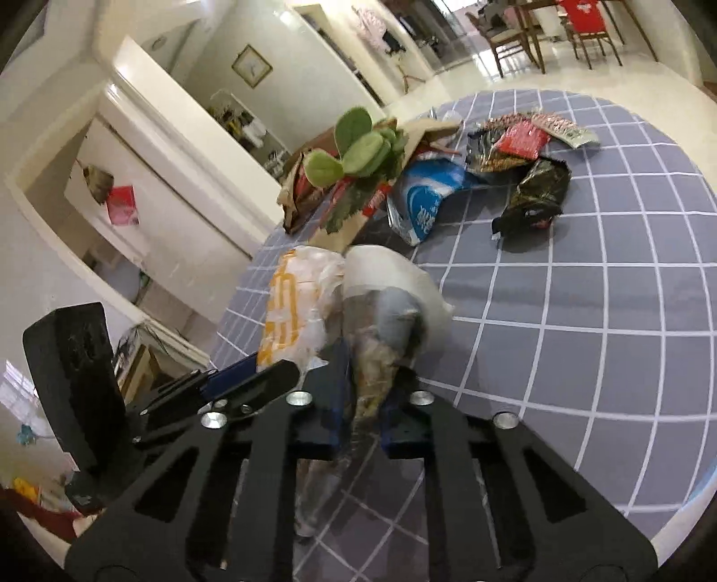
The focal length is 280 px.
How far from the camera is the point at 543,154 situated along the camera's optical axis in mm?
164

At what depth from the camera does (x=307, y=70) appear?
248.8cm

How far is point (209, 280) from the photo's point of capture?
198.0 centimetres

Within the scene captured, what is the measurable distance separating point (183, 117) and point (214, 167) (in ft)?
1.43

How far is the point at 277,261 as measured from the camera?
35.2cm

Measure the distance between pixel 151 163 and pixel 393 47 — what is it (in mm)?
3535

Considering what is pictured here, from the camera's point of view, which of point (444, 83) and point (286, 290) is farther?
point (444, 83)

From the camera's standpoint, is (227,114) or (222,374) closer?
(222,374)

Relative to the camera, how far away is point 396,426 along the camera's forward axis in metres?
0.07

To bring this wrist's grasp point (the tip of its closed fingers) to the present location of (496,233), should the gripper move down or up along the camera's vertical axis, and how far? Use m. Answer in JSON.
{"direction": "up", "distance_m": 0.063}

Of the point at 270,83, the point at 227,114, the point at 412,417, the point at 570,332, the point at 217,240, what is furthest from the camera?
the point at 227,114

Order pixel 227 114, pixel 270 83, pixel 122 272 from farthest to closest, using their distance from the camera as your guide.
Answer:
pixel 227 114, pixel 270 83, pixel 122 272

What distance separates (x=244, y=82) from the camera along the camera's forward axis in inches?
104.60

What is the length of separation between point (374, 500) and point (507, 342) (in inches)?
4.09

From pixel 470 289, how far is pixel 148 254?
234.5cm

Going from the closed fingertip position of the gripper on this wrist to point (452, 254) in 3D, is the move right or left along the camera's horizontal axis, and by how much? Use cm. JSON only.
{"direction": "right", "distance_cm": 5.9}

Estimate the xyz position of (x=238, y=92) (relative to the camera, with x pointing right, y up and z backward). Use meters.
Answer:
(-1.595, 2.441, -2.790)

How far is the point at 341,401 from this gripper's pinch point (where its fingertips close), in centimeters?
5.1

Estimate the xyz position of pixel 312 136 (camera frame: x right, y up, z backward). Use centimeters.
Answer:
(-61.5, 183.8, -324.7)

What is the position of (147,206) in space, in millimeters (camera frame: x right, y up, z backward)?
(-1486, 500, -1480)

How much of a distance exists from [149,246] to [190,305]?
0.67m

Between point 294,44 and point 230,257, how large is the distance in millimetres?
2504

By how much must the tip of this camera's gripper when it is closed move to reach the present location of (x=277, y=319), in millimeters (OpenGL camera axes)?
(-48, 13, -24)

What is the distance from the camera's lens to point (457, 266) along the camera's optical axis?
16.3cm

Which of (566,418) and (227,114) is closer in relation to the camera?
(566,418)

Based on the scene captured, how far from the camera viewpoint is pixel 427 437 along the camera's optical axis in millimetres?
65

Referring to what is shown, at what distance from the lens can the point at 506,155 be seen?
0.17 meters
